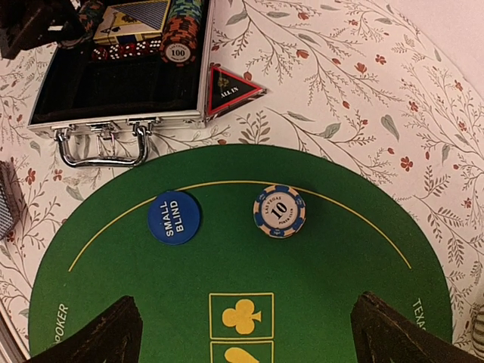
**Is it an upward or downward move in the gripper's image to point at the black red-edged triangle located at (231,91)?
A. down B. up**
B. up

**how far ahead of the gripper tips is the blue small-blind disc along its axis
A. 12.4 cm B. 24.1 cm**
A. 12.4 cm

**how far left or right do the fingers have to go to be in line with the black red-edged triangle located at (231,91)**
1.2 cm left.

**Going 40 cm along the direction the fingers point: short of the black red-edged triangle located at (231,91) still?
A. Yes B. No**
B. No

